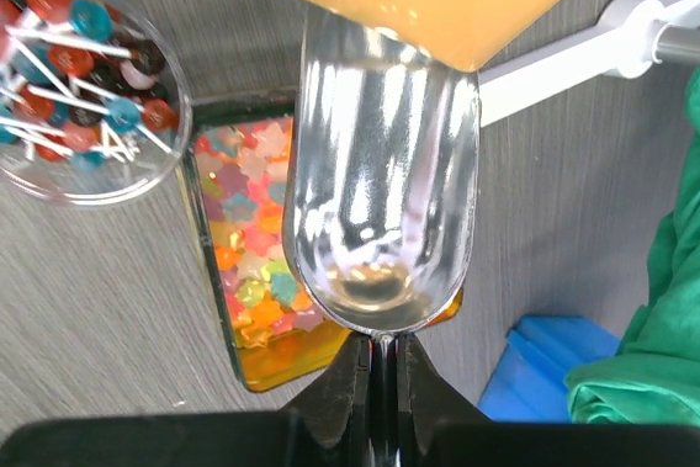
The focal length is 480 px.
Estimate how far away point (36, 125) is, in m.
0.206
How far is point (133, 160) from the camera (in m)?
0.248
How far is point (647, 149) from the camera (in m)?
0.496
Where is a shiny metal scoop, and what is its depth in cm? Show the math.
Pixel: (382, 187)
Endpoints: (366, 332), (399, 41)
Apparent size = sqrt((399 - 366)^2 + (332 - 41)^2) = 293 px
Actual size ≈ 7.5 cm
Depth = focal length * actual size / apparent size = 480 * 7.5 / 293 = 12.3 cm
